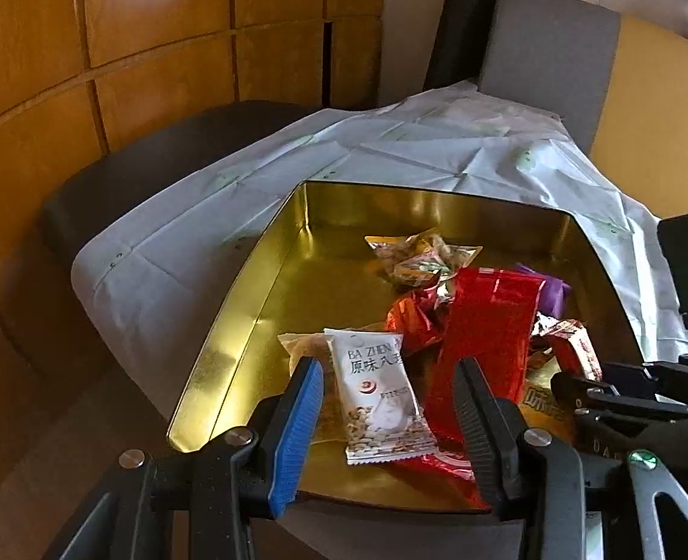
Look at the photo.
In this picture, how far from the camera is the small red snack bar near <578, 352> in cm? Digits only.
18.4
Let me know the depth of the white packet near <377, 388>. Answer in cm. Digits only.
20.3
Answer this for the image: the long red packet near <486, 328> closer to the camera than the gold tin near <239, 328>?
Yep.
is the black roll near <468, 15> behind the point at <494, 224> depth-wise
Yep.
